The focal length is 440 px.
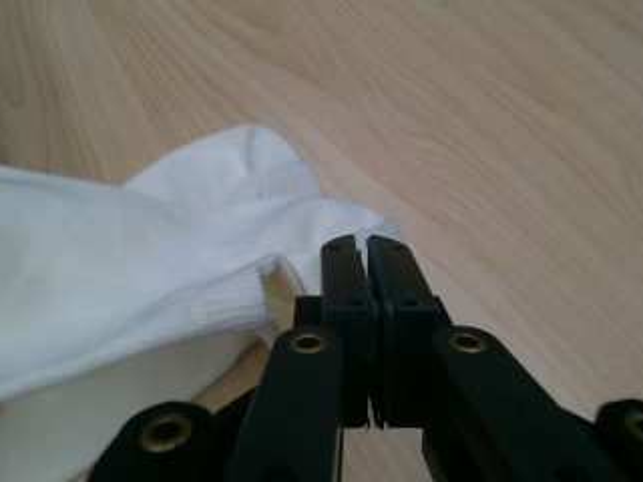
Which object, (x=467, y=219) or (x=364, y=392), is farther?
(x=467, y=219)

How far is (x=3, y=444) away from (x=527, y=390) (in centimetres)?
14.5

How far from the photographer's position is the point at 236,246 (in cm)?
12.3

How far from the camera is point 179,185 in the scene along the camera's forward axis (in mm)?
173

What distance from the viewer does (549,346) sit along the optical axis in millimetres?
155

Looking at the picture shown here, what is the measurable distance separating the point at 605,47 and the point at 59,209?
28.5 centimetres

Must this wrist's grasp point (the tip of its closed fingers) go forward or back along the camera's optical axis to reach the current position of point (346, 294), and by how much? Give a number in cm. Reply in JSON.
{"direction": "back", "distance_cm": 3.1}

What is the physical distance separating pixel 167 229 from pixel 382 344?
0.08m

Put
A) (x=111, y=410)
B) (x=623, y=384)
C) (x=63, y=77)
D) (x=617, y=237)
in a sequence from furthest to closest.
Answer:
(x=63, y=77) → (x=617, y=237) → (x=623, y=384) → (x=111, y=410)

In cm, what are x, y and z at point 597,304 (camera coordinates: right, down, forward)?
(10.6, 2.4, 16.4)

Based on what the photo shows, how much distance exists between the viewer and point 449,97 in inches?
8.48

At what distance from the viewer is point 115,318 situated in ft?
0.34

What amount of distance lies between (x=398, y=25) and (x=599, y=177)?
0.434ft

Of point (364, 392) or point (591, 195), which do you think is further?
point (591, 195)

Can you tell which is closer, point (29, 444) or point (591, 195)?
point (29, 444)

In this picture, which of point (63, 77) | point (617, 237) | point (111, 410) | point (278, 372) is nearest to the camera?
point (278, 372)

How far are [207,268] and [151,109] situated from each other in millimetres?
115

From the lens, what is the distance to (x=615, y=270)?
0.17 meters

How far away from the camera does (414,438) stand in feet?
0.45

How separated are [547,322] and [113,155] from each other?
18.4cm

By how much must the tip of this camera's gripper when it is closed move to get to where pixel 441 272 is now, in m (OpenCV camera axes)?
(0.036, 0.003, 0.054)

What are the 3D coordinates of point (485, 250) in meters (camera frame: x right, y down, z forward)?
(0.065, 0.004, 0.173)

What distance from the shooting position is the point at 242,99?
205mm

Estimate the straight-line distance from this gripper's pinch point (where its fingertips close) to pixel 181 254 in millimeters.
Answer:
50

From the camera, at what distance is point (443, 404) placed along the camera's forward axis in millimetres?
67

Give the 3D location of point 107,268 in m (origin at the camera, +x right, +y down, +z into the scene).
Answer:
(-0.055, 0.007, 0.112)

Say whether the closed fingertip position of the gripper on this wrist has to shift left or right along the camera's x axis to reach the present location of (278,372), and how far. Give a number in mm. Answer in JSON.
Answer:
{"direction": "left", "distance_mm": 16}
